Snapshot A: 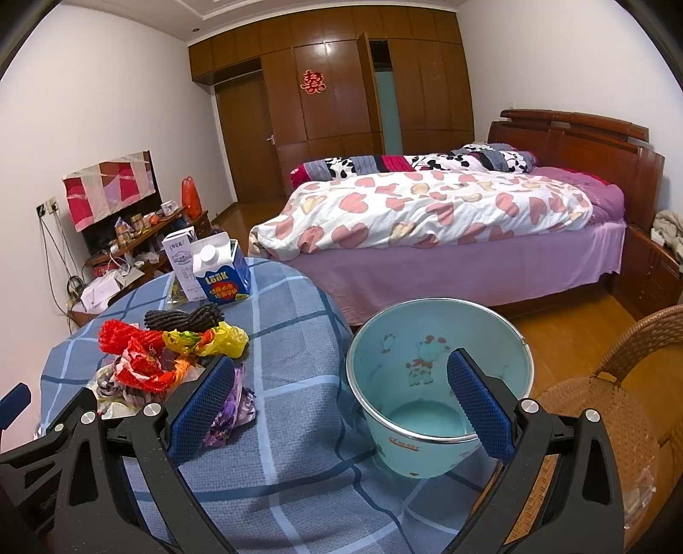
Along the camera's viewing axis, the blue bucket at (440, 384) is 16.4 in out.
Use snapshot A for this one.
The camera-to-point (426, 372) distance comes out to 16.4 in.
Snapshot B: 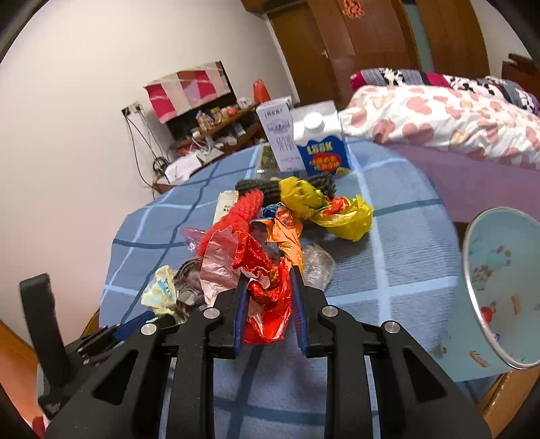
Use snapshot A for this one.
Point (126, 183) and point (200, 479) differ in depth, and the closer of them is point (200, 479).
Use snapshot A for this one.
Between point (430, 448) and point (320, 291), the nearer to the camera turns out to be point (430, 448).
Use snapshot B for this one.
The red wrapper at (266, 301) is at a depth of 4.4 in.
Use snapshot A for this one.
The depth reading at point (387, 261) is 33.5 in.
